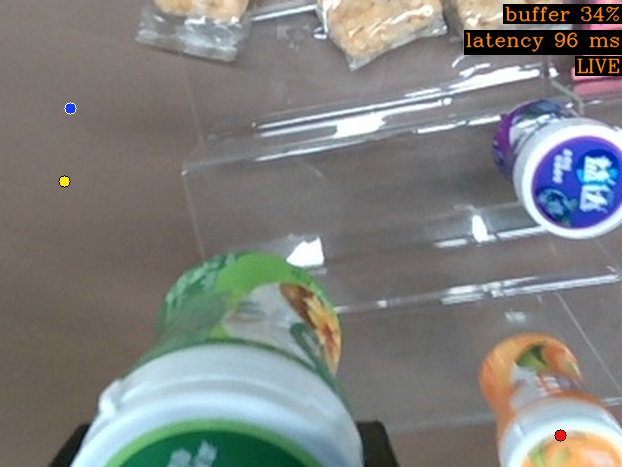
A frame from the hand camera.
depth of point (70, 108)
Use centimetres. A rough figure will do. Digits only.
50
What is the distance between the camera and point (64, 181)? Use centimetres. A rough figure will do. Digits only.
52
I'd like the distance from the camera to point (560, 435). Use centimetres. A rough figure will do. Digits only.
30
